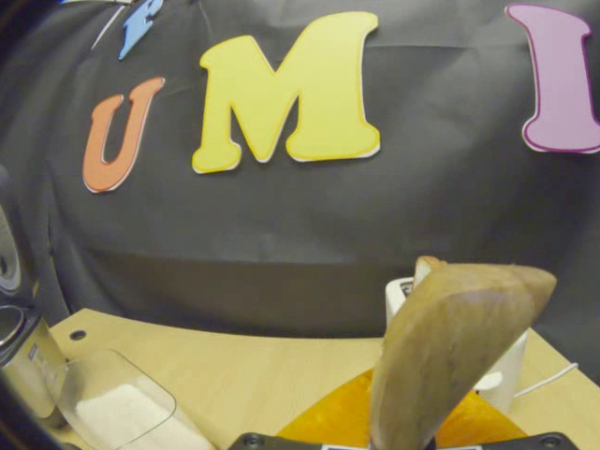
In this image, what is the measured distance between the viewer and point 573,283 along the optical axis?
0.361 m

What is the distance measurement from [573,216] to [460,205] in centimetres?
19.7

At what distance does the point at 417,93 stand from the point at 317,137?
0.543 ft

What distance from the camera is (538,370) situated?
30.5 centimetres

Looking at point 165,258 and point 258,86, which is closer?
point 258,86

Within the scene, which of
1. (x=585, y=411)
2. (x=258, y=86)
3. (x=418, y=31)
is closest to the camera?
(x=585, y=411)

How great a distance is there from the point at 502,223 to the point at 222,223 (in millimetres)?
463

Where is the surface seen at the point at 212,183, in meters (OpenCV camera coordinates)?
(-0.161, -0.085, 0.542)

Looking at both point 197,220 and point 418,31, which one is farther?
point 197,220

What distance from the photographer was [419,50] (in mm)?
382

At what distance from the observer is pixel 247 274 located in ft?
1.787

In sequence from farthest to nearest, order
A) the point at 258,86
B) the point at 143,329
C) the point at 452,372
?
the point at 143,329, the point at 258,86, the point at 452,372

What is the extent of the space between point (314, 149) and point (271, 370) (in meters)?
0.401

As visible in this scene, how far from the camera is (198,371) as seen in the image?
0.465 m

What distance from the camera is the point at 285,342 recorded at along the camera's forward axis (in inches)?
21.65

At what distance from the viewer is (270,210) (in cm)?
50.5

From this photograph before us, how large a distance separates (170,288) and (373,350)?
1.480ft

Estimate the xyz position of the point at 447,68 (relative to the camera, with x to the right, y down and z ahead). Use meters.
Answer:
(0.194, -0.273, 0.367)

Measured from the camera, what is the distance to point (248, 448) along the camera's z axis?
0.207 ft

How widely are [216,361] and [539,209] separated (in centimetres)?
61.9

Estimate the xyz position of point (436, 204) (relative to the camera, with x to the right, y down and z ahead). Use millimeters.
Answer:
(193, -37, 410)

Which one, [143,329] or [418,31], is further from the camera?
[143,329]

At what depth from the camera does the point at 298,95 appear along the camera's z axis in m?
0.462
